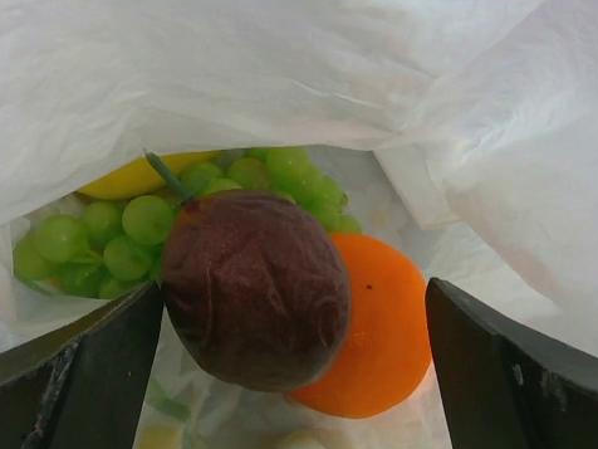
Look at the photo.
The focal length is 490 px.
What's the z-distance of the small dark brown-red fruit at (x=255, y=286) from the camera? Report lengths in inches. Just the number.
5.1
Depth to the yellow mango at (x=136, y=179), please. Report lengths in inches. Just the number.
7.3
How much distance separates the camera from the green grapes at (x=116, y=243)? Report lengths in inches. Just the number.
7.0
What's the camera's distance to the surface at (x=231, y=343)? Report lengths in inches. Just the number.
5.2
How far into the scene is the surface at (x=375, y=220), counting from the camera? Report lengths in inches. Just the number.
10.7
The surface at (x=38, y=266) is how far from the camera? Report lengths in inches. Just the number.
7.2
